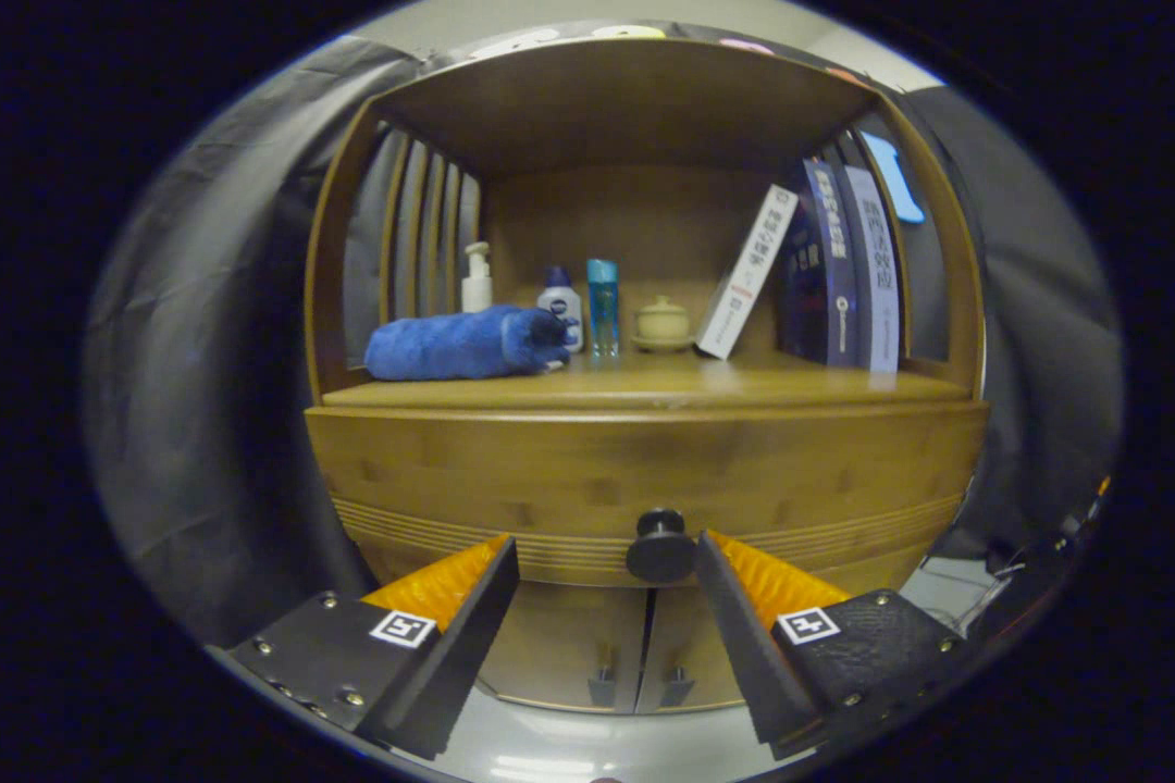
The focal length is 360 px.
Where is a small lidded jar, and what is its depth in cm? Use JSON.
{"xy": [663, 323], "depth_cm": 42.1}
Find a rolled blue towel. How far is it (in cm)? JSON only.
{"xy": [465, 343], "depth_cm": 25.2}
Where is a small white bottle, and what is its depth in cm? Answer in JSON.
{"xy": [558, 302], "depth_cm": 44.8}
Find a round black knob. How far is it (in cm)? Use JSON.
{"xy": [660, 546], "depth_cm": 16.4}
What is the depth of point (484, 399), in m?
0.20
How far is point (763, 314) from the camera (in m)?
0.49
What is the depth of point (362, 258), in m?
0.52
